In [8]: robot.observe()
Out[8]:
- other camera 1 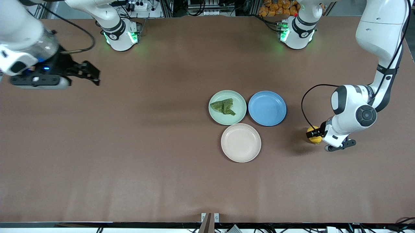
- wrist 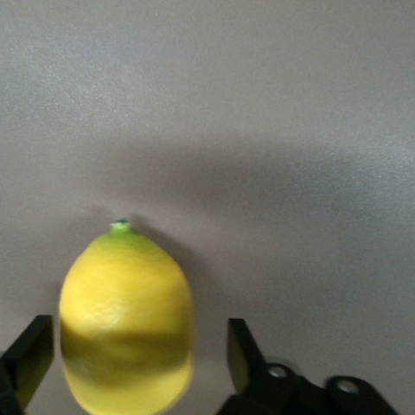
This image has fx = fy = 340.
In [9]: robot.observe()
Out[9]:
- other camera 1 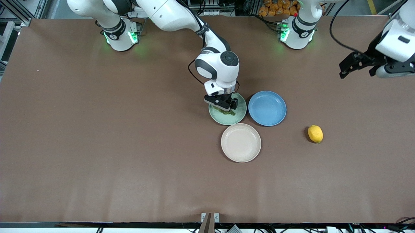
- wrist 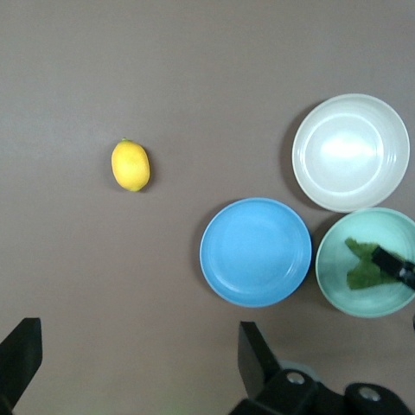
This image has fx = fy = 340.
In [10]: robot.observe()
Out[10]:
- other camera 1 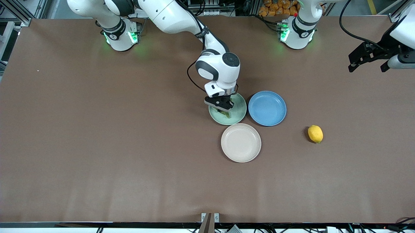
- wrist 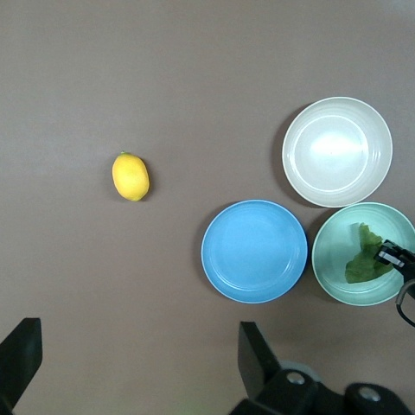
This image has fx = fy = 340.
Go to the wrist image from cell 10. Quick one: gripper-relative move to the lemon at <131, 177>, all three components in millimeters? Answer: left 44 mm, then up 83 mm, then forward 425 mm
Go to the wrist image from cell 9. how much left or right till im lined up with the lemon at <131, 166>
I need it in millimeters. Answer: left 40 mm
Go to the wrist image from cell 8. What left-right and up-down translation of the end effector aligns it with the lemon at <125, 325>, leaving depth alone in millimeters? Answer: left 3 mm, then up 21 mm
